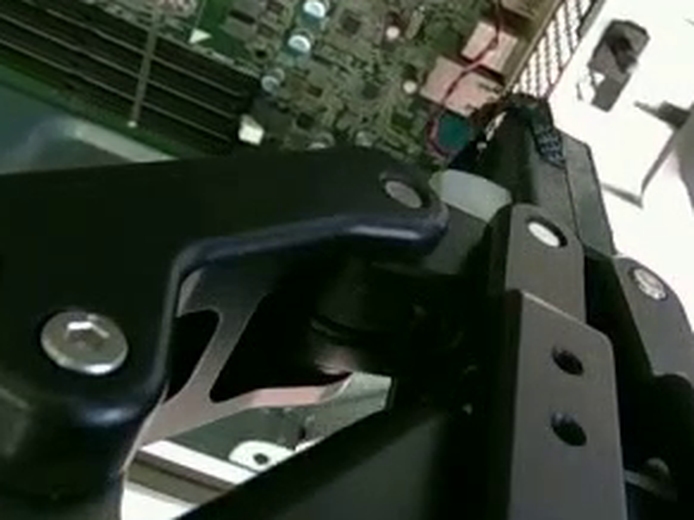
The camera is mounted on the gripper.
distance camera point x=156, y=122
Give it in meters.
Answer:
Point x=156, y=122 sits about 0.38 m away.
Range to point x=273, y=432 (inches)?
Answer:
Depth: 11 in.
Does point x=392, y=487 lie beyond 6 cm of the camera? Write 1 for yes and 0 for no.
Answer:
1
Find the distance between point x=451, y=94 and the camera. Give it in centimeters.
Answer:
Close to 33 cm.
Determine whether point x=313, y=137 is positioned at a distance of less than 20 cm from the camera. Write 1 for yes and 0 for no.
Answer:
0
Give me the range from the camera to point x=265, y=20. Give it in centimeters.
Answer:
I'd say 35 cm.
